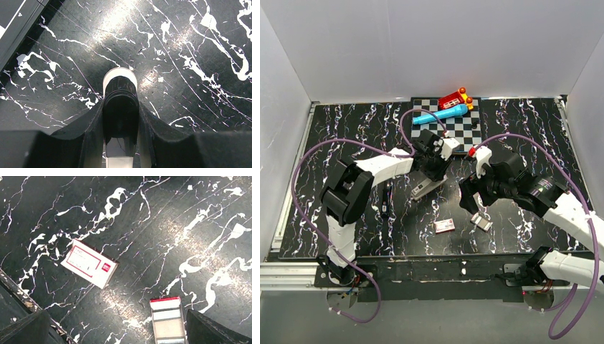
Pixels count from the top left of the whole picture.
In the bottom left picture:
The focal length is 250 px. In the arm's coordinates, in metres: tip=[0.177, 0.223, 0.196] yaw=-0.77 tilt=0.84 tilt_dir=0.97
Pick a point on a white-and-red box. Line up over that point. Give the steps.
White-and-red box: at (89, 263)
Spot straight below the gripper: (143, 293)
Gap right in the image ≈ -0.069 m
Gap up in the image ≈ 0.040 m
Image right, in the arm's axes = (cos(yaw), sin(yaw)) = (cos(-0.77), sin(-0.77)) = (0.718, -0.696)
Image up, in the arm's axes = (-sin(yaw), cos(yaw)) = (0.696, 0.718)
Move = gap right × image right + gap up × image up = -0.069 × (0.718, -0.696) + 0.040 × (0.696, 0.718) = (-0.022, 0.077) m
Goal = tip + move = (0.177, 0.223) + (-0.022, 0.077) = (0.155, 0.300) m
Length of the move = √((-0.022)² + 0.077²) = 0.080 m
Already lined up (within 0.02 m)? 0.080 ≥ 0.02, so no
